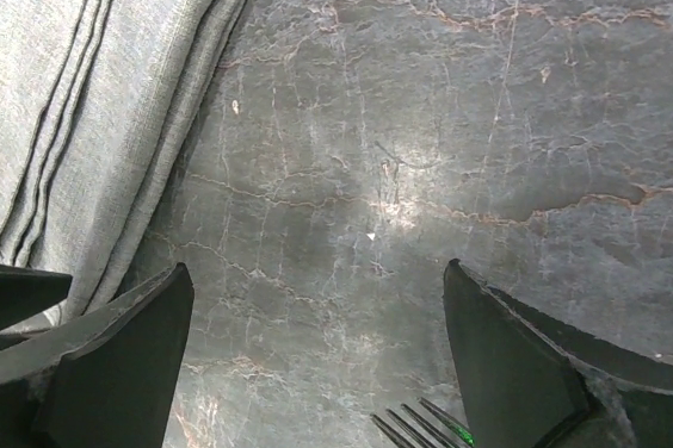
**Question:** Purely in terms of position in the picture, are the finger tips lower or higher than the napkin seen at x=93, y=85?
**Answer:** lower

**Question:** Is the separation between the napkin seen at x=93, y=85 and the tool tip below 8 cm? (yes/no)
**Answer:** no

